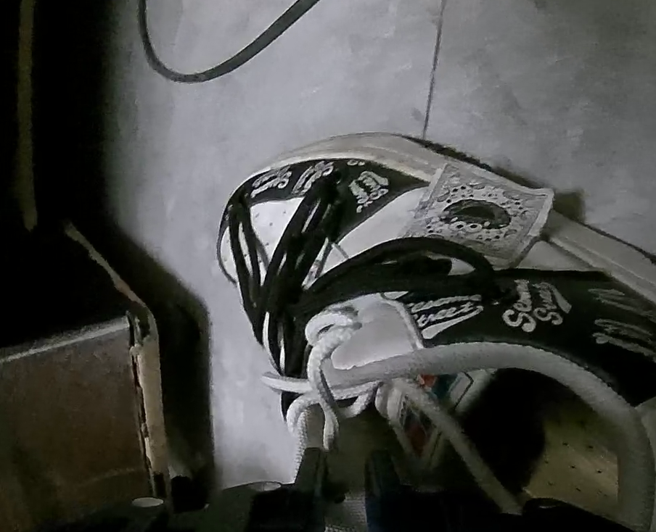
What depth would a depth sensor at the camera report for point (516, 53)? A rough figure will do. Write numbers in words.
Nineteen centimetres
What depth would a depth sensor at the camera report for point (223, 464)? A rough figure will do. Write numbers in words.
Forty-eight centimetres
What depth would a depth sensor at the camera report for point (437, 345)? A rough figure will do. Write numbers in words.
Twelve centimetres
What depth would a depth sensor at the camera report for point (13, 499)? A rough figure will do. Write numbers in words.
Thirty-seven centimetres
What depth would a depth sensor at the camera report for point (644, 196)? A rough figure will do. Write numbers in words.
Sixteen centimetres
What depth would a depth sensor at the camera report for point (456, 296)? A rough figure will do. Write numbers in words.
Thirteen centimetres
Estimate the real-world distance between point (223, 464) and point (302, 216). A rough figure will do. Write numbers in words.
Thirty-five centimetres
